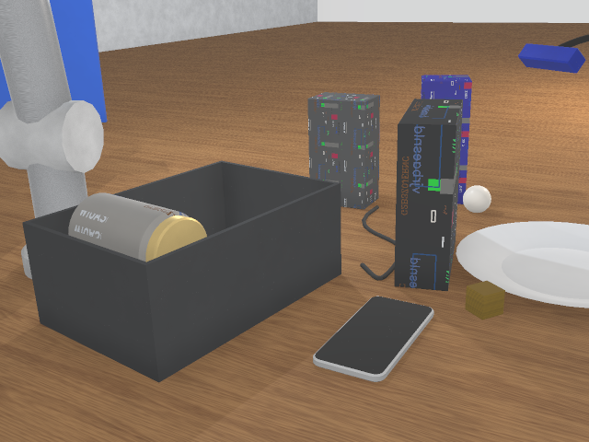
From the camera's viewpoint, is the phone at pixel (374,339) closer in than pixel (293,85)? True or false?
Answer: true
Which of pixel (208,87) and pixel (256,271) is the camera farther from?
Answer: Looks like pixel (208,87).
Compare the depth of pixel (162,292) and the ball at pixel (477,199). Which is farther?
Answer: The ball at pixel (477,199), it's more distant.
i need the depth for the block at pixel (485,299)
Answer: About 72 cm from the camera.
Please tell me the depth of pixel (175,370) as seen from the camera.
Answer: Maybe 65 cm.
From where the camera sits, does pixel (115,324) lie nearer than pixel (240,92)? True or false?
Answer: true
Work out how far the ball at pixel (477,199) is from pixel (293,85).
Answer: Around 145 cm.
